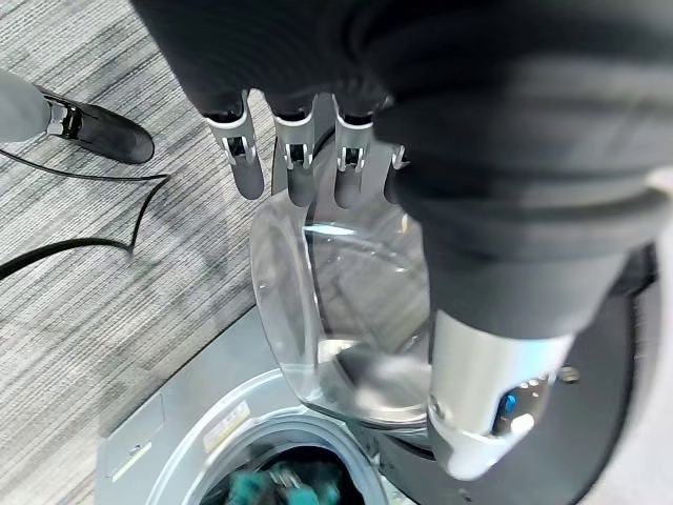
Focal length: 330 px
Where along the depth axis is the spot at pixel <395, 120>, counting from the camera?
It's roughly 5.9 centimeters from the lens.

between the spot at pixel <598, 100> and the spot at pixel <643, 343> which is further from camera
Looks like the spot at pixel <643, 343>.

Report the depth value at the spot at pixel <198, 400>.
60.0 centimeters, roughly.

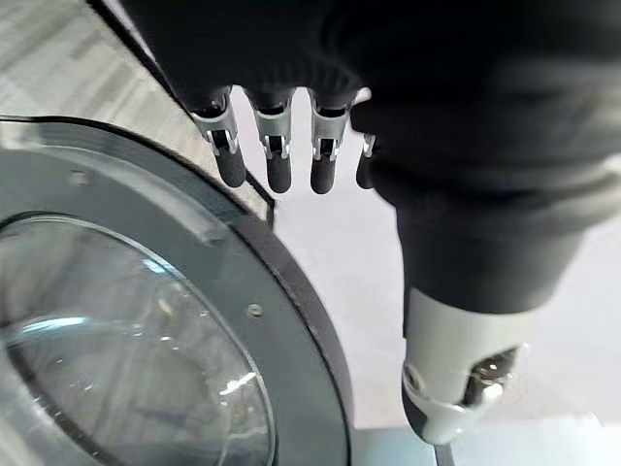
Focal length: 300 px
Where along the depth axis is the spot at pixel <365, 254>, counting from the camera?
It's roughly 107.3 centimeters from the lens.

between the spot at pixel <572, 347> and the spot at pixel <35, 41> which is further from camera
Looks like the spot at pixel <572, 347>.

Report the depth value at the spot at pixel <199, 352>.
19.0 centimeters, roughly.

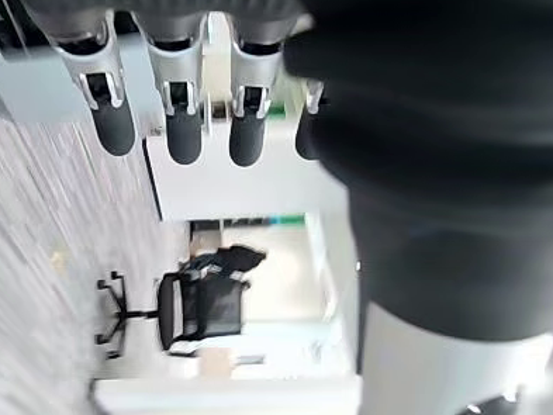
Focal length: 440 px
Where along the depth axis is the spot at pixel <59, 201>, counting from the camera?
It's roughly 178.3 centimeters from the lens.

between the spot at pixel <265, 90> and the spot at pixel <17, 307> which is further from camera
Looks like the spot at pixel <17, 307>.

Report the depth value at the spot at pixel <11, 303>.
134.3 centimeters, roughly.

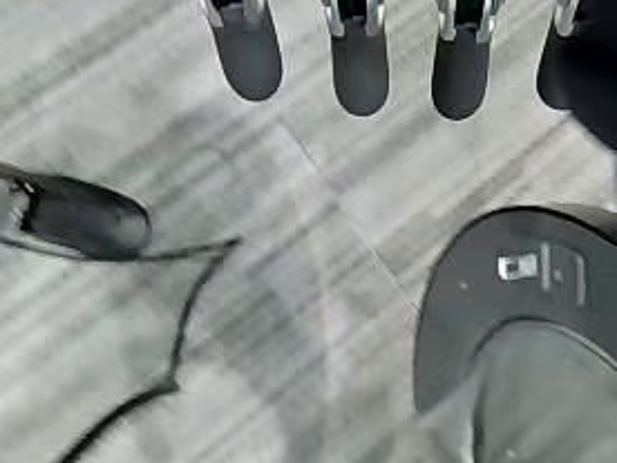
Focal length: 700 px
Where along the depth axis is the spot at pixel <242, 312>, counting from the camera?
It's roughly 74.8 centimeters from the lens.

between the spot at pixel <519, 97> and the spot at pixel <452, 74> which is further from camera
Looks like the spot at pixel <519, 97>.

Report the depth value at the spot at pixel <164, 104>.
68.9 centimeters, roughly.

